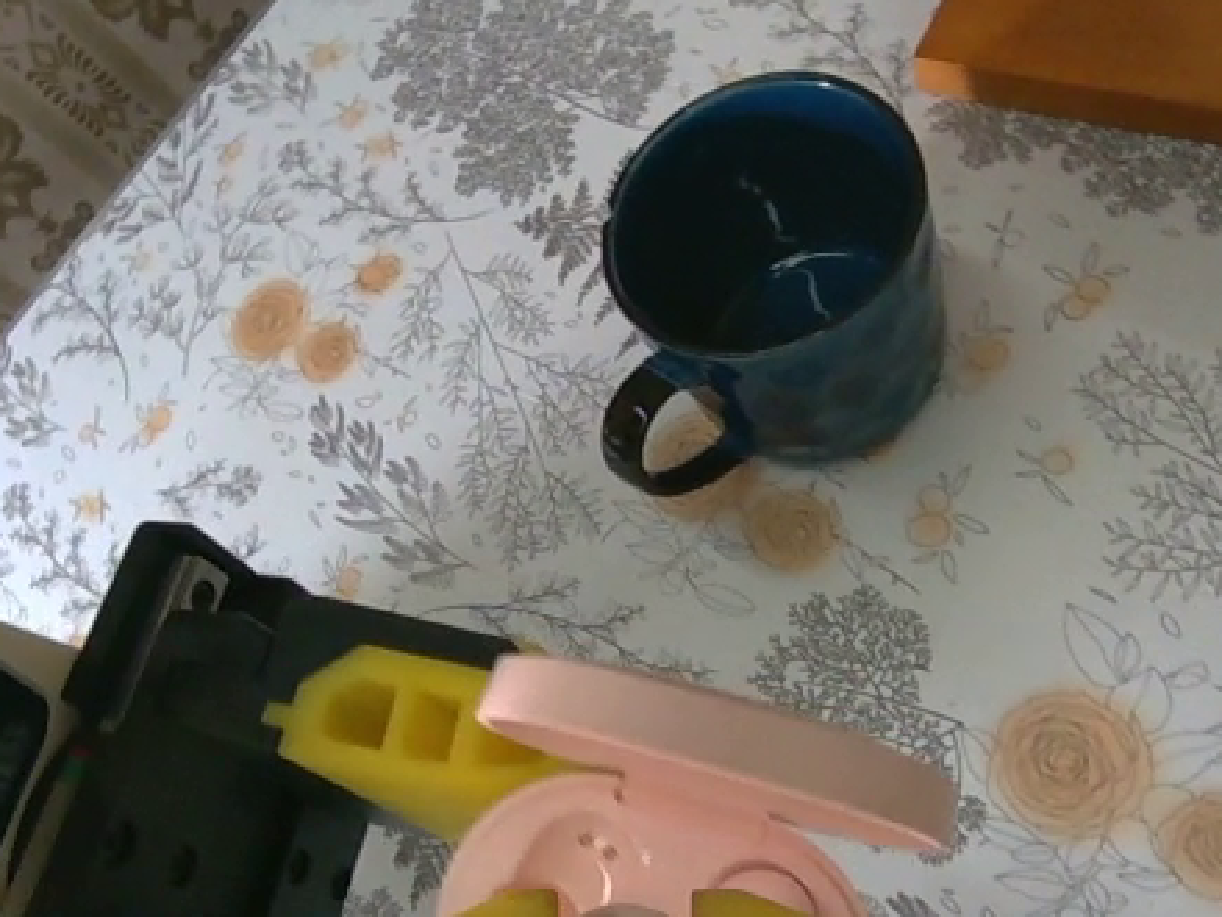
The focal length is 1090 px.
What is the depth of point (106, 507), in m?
0.470
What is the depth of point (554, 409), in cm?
39.8
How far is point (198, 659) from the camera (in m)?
0.169
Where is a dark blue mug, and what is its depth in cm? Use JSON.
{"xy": [784, 270], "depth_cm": 36.6}
